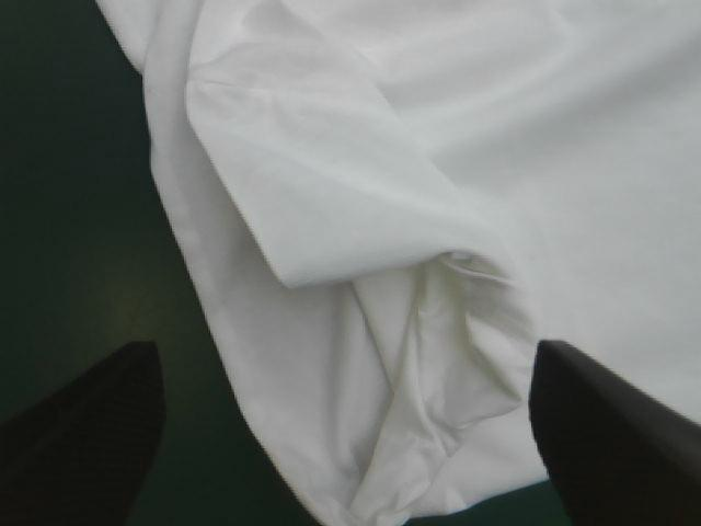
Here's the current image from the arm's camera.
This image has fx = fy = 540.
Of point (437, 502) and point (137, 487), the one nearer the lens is point (137, 487).
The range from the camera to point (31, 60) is 23.3 cm.
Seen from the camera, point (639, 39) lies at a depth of 23.6 cm.
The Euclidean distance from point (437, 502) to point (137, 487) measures 19.1 cm.
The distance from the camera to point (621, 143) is 24.2 cm.
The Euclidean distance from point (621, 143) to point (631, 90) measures 2.3 cm.
